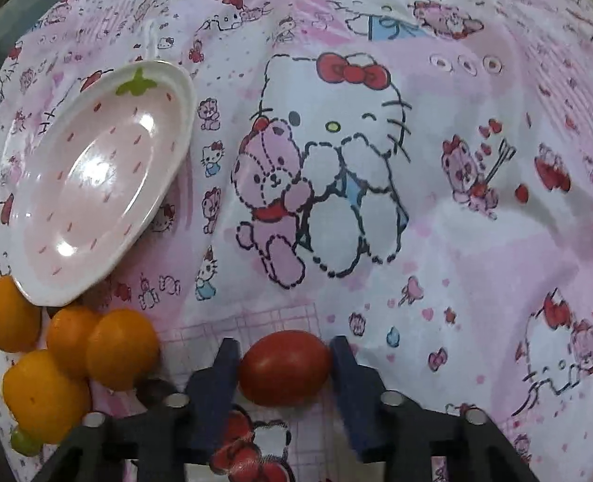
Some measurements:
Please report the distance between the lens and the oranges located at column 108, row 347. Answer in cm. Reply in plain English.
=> The oranges located at column 108, row 347 lies at roughly 10.7 centimeters from the camera.
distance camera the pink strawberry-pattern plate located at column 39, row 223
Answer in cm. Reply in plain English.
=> Seen from the camera, the pink strawberry-pattern plate located at column 39, row 223 lies at a depth of 17.6 centimeters.
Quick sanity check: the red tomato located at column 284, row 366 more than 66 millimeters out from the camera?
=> yes
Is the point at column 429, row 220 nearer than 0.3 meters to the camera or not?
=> yes
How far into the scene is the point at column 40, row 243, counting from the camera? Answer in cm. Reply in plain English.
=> From the viewpoint of this photo, the point at column 40, row 243 is 16.7 centimeters away.
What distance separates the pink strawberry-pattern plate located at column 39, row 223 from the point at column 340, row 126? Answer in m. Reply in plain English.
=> The pink strawberry-pattern plate located at column 39, row 223 and the point at column 340, row 126 sit about 0.250 meters from each other.
